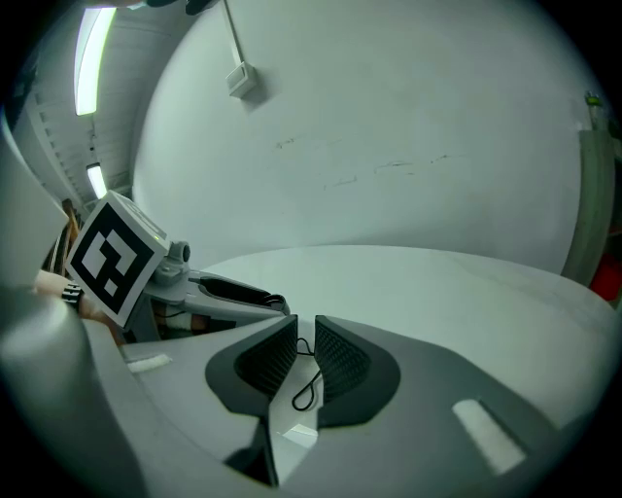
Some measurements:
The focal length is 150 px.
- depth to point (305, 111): 0.29 metres
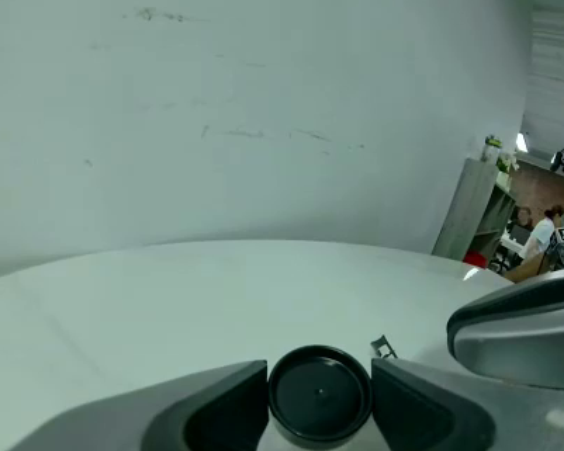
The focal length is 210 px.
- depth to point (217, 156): 0.30 metres
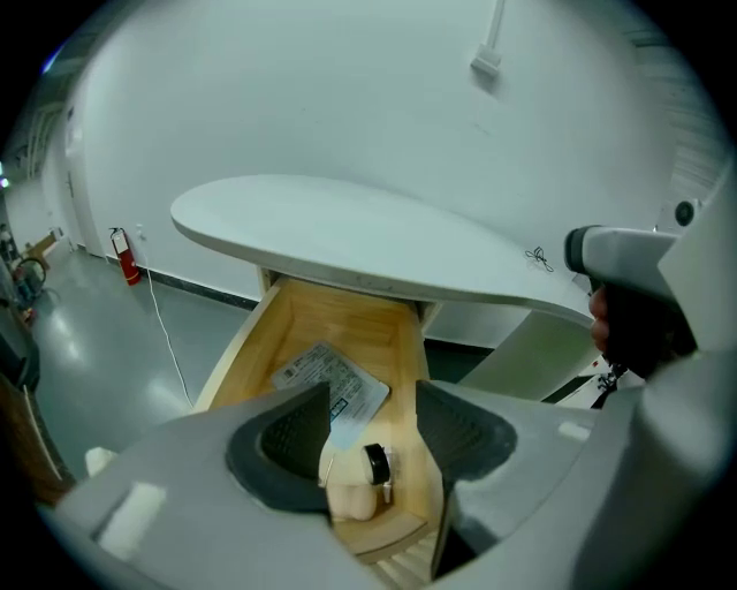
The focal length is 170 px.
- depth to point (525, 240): 0.59 metres
